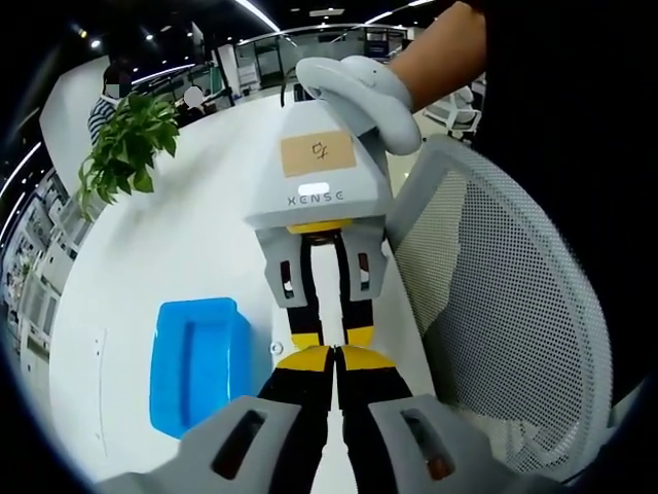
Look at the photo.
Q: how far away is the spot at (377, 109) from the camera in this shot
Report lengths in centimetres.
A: 6.5 centimetres
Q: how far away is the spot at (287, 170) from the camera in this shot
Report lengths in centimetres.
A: 6.9 centimetres
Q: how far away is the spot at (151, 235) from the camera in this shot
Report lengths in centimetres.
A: 38.8 centimetres
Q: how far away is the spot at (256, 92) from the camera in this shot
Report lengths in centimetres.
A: 439.0 centimetres
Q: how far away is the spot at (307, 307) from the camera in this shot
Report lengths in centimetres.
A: 14.9 centimetres
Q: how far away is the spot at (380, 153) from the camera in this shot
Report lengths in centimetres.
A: 9.2 centimetres
